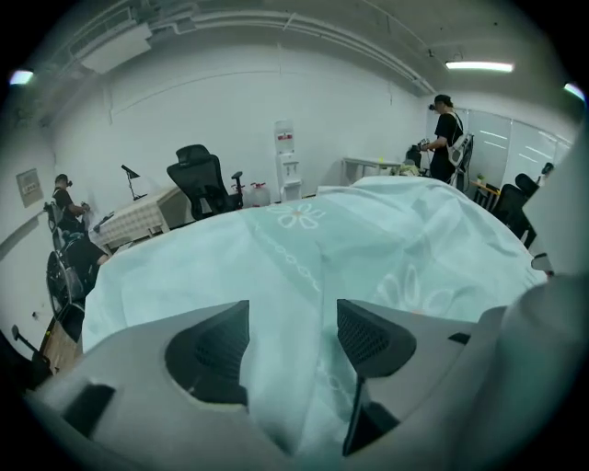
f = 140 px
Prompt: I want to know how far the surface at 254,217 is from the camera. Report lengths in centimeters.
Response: 33.3 cm

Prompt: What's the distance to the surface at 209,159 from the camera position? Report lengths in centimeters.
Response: 92.3 cm

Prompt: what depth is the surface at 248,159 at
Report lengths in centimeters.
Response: 176.8 cm

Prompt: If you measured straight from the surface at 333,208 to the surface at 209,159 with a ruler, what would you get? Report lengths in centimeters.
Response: 108.8 cm

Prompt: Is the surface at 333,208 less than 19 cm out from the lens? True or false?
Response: false

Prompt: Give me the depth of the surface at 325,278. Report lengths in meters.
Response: 0.177 m

